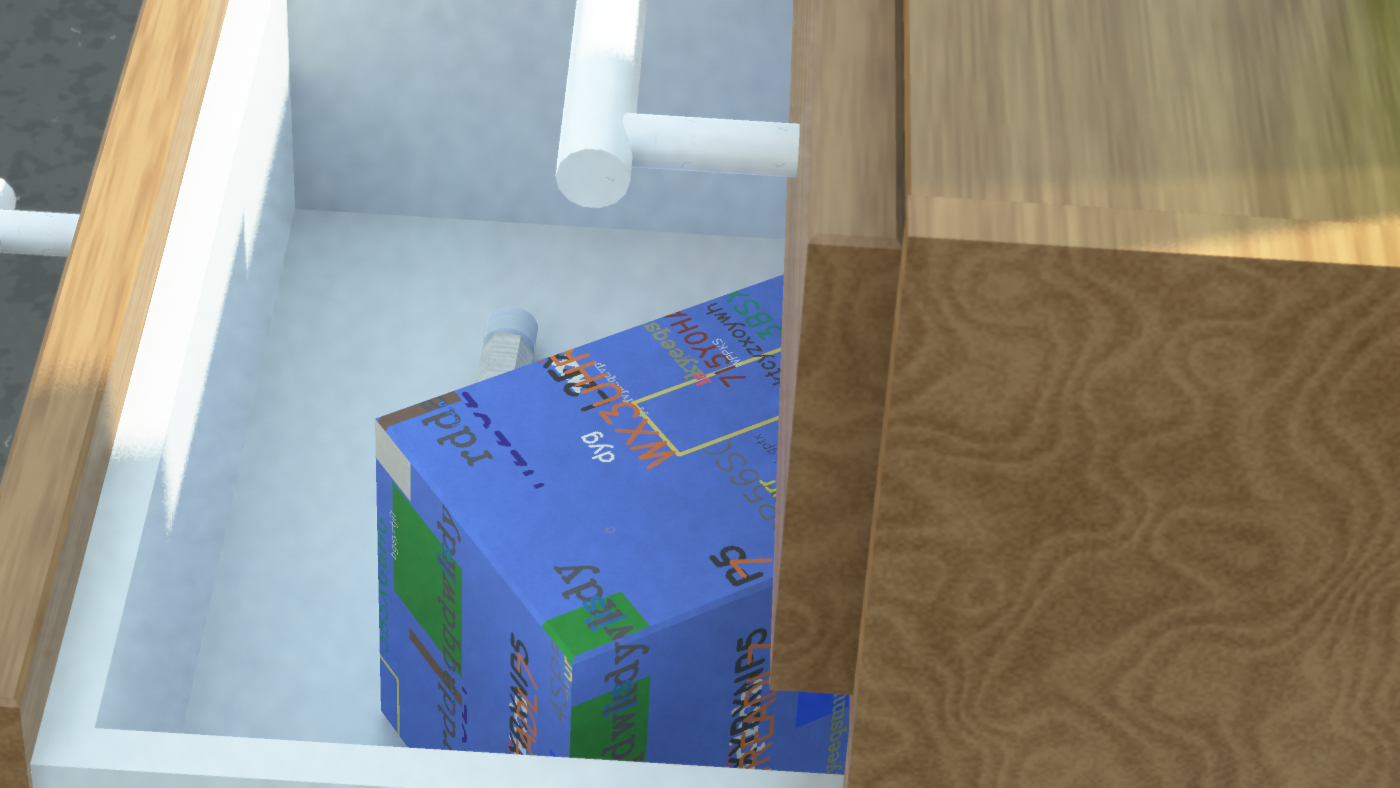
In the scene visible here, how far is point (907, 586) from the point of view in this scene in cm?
44.3

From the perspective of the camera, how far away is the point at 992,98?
0.428 meters

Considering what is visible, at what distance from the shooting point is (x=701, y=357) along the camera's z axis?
1.846 feet

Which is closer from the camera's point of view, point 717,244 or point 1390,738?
point 1390,738

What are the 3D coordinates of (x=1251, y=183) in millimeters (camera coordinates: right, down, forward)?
(68, -26, 417)

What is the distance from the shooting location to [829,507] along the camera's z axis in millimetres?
451

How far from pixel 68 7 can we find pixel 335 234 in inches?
23.47

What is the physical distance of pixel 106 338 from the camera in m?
0.544

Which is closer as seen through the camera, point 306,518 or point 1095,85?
point 1095,85

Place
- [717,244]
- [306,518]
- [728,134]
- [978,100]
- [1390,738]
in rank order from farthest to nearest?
[717,244]
[306,518]
[728,134]
[1390,738]
[978,100]

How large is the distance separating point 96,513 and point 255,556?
8.9cm

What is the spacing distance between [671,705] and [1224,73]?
0.148 meters

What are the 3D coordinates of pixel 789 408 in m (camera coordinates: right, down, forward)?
(0.012, 0.002, 0.460)

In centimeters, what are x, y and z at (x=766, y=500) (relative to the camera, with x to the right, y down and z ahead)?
(1.1, 1.7, 53.7)

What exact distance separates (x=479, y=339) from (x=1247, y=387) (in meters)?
0.278

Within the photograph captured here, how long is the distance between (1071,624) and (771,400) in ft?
0.390

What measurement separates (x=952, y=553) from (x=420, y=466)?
127mm

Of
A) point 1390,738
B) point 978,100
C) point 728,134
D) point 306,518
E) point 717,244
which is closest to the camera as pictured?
point 978,100

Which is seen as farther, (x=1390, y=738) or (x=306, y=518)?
(x=306, y=518)

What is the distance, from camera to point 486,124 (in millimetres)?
685

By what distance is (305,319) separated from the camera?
0.674m

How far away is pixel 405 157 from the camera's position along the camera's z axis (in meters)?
0.692

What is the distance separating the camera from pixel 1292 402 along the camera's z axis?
420mm
